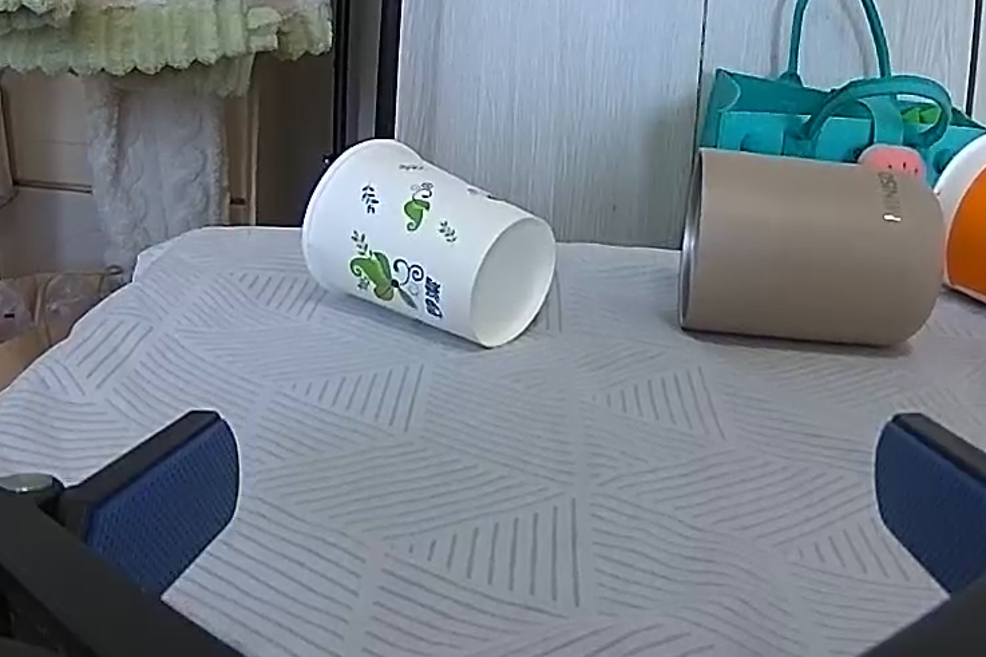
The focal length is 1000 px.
I'm about to grab the tan cup at pixel 790,246. How wide is it?
A. 4 cm
B. 7 cm
B
Identify the one closer to the camera: the teal bag at pixel 752,113 or the tan cup at pixel 790,246.
A. the teal bag
B. the tan cup
B
